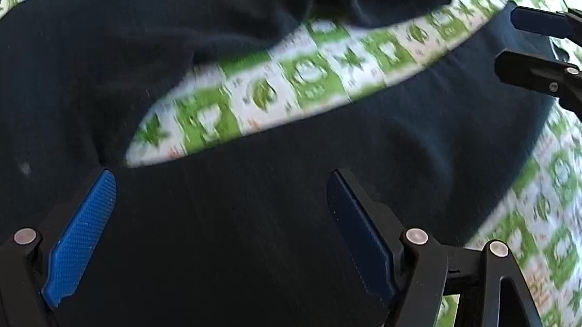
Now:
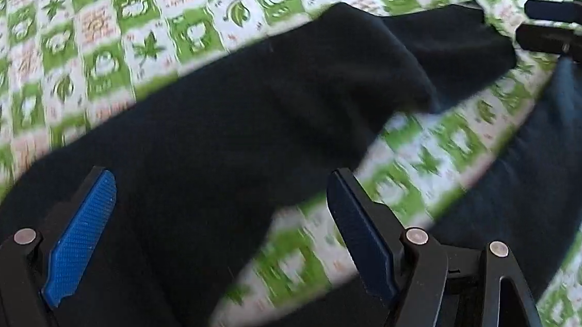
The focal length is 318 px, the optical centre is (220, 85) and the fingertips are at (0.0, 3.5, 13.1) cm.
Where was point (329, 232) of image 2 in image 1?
[247, 94]
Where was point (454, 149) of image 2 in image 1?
[381, 55]
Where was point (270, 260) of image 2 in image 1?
[190, 110]
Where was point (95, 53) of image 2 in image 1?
out of view
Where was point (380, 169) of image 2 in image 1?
[302, 55]
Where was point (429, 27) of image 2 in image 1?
out of view
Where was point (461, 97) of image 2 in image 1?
[393, 20]
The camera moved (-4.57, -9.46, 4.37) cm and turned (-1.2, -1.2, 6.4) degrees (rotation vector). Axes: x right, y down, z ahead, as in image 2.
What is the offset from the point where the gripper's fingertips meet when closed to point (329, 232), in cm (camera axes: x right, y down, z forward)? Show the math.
In image 1: (247, 94)
Lens distortion: too large to triangulate
Depth ≈ 17.8 cm
Right of the camera ≈ 6.9 cm
Down from the camera ≈ 9.3 cm
Offset = (right, down, depth) - fingertips = (6.9, 9.3, 17.8) - (0.0, 3.5, 13.1) = (6.9, 5.8, 4.7) cm
Between the fingers? no
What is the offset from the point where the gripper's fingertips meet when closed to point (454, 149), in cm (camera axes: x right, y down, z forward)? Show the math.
In image 1: (381, 55)
Lens distortion: too large to triangulate
Depth ≈ 19.3 cm
Right of the camera ≈ 18.0 cm
Down from the camera ≈ 4.9 cm
Offset = (right, down, depth) - fingertips = (18.0, 4.9, 19.3) - (0.0, 3.5, 13.1) = (18.0, 1.4, 6.2) cm
Between the fingers? no
